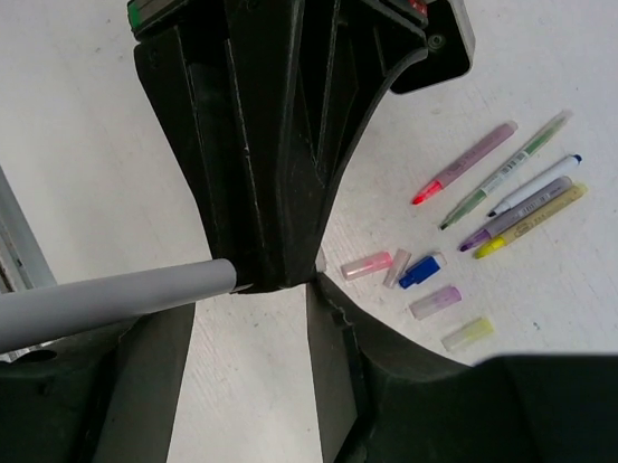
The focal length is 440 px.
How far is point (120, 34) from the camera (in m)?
0.372
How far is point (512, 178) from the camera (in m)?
0.362
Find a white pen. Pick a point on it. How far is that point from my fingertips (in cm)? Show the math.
Where the fingertips would meet: pixel (248, 279), depth ≈ 14.9 cm
White pen: pixel (569, 162), depth ≈ 35.8 cm
Ahead = object depth − fingertip depth = 35.8 − 14.9 = 20.9 cm
Right of the fingertips ≈ 25.6 cm
Down from the fingertips ≈ -7.2 cm
Total distance = √(ahead² + right² + down²) = √(20.9² + 25.6² + (-7.2)²) = 33.8 cm
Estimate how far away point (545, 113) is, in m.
0.363
